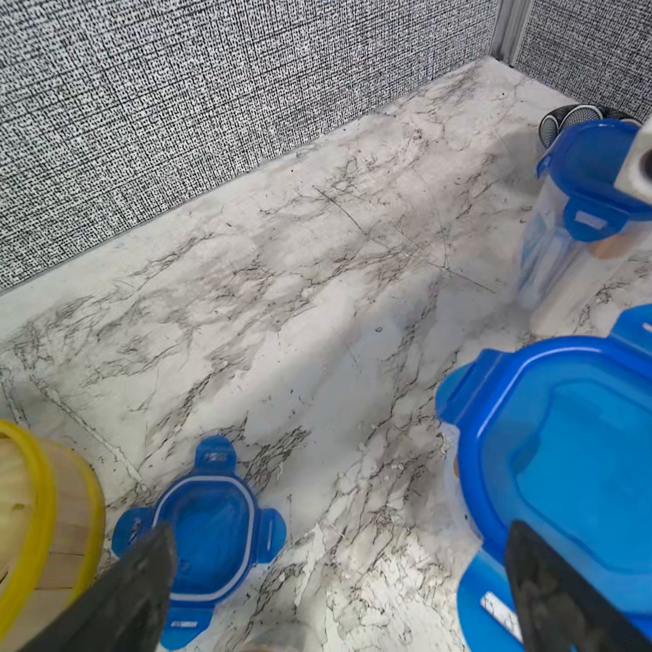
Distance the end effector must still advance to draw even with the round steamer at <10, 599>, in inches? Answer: 2.1 inches
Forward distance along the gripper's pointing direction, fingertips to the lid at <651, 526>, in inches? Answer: 1.0 inches
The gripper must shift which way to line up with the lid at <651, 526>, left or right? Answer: right
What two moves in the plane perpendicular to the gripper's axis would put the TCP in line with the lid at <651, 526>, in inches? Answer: right by 4.5 inches, down by 1.2 inches
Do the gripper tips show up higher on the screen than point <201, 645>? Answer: yes
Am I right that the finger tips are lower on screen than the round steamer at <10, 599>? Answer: no
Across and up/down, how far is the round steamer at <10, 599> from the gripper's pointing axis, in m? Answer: left by 0.176 meters, down by 0.124 meters
